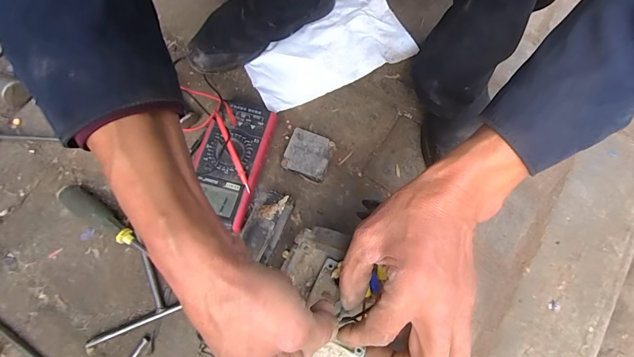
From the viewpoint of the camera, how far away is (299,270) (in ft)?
1.06

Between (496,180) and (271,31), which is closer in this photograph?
(496,180)

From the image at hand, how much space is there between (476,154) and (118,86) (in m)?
0.23

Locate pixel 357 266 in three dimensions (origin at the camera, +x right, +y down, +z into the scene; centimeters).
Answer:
(3.0, 6.6, 25.1)

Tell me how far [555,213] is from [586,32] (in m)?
0.34

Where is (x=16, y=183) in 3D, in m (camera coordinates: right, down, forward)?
(-0.438, 0.007, 0.493)

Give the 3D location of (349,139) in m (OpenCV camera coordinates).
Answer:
(0.049, -0.059, 0.509)

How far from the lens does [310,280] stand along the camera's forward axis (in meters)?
0.31

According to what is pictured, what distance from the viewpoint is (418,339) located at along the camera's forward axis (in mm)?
223

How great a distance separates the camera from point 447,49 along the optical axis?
342 millimetres

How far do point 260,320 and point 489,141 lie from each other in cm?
19.7

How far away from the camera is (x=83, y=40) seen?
18.5 cm

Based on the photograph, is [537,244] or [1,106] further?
[1,106]

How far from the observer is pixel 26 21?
0.587ft

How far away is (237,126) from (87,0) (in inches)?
11.50

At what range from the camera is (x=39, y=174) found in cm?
49.8

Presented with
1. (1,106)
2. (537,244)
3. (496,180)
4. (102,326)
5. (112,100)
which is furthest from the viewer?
(1,106)

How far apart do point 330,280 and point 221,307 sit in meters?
0.14

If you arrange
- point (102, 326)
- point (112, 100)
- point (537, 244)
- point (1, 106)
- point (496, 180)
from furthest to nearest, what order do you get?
point (1, 106), point (537, 244), point (102, 326), point (496, 180), point (112, 100)

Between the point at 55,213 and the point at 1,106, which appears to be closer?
the point at 55,213

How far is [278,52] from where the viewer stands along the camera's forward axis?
0.55 meters

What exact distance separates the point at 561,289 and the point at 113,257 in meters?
0.60

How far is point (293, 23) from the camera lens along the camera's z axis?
19.20 inches
